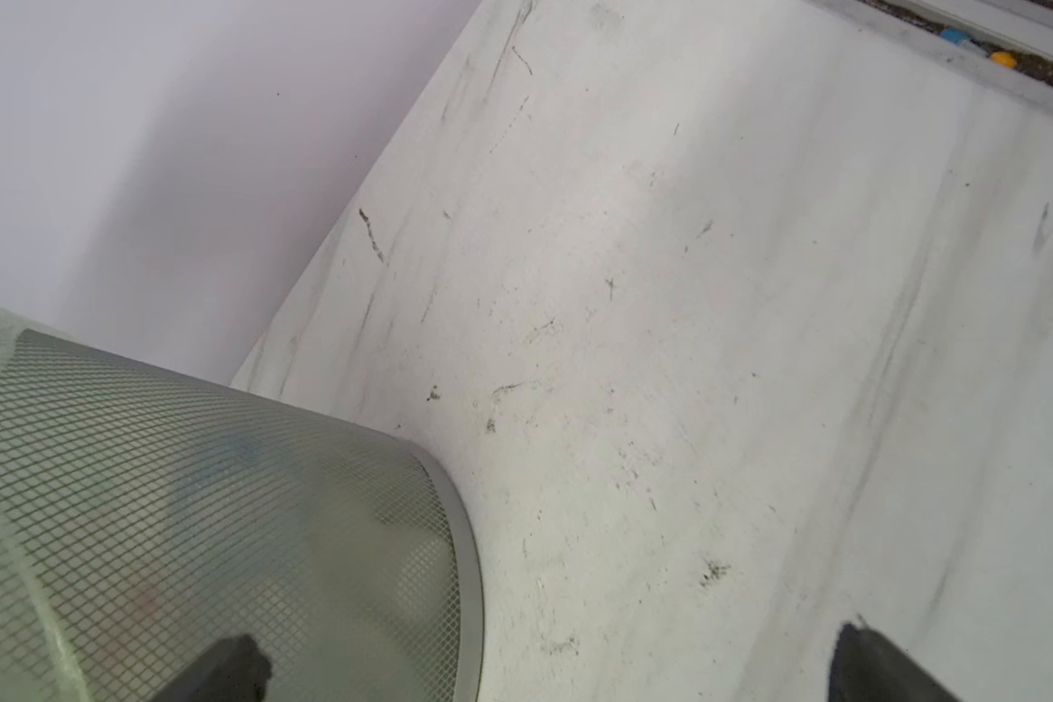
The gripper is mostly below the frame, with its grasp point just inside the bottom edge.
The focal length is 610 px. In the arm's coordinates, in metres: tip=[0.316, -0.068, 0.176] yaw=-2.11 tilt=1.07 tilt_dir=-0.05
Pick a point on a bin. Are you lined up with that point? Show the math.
Bin: at (154, 526)
Where the gripper would land, going straight down: (854, 642)
Offset right in the picture: about -0.174 m
Offset up in the picture: about 0.032 m
Picture right, in the arm's axes = (cos(yaw), sin(yaw)) = (cos(-2.11), sin(-2.11)) = (-0.513, -0.858)
Picture up, in the arm's axes = (-sin(yaw), cos(yaw)) = (0.858, -0.513)
Move = offset right * picture right + offset up * picture up = -0.174 * (-0.513, -0.858) + 0.032 * (0.858, -0.513) = (0.117, 0.133) m
Target = tip + move = (0.316, -0.068) + (0.117, 0.133) = (0.433, 0.065) m
Distance to move = sqrt(0.117^2 + 0.133^2) = 0.177 m
Lined up (within 0.02 m)? 0.177 >= 0.02, so no
